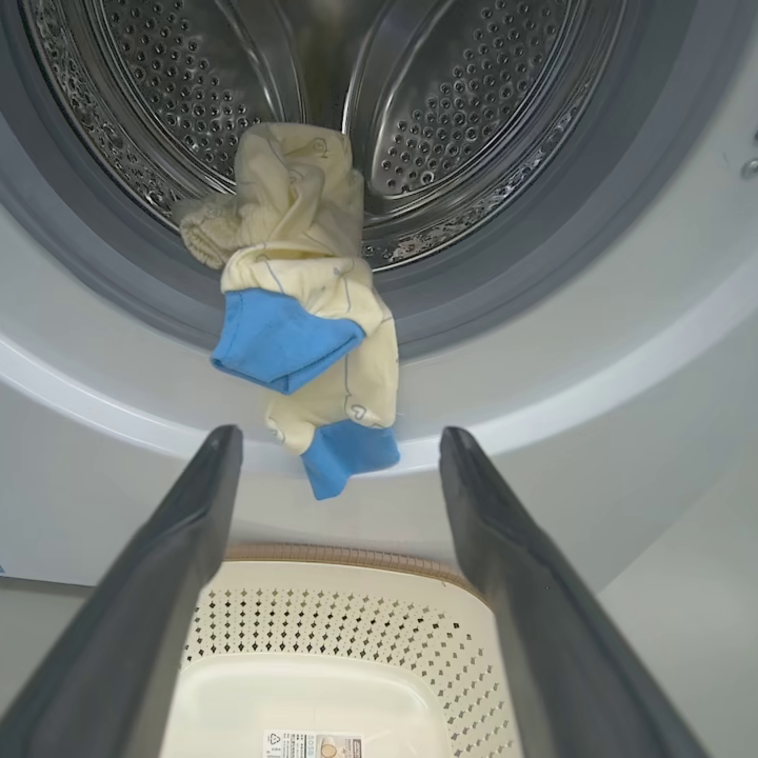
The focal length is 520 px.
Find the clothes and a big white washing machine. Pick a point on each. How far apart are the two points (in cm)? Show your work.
Clothes: pixel (310, 315), depth: about 22.7 cm
Big white washing machine: pixel (646, 315), depth: about 25.5 cm
Difference in the image plane: about 16.3 cm
Depth difference = 25.5 - 22.7 = 2.8 cm
Straight-line distance = sqrt(difference in the image plane^2 + depth difference^2) = sqrt(16.3^2 + 2.8^2) = 16.5 cm
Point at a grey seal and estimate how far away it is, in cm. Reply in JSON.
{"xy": [86, 242], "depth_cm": 23.9}
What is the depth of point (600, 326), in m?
0.262
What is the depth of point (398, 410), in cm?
30.2
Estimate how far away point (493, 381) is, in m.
0.287
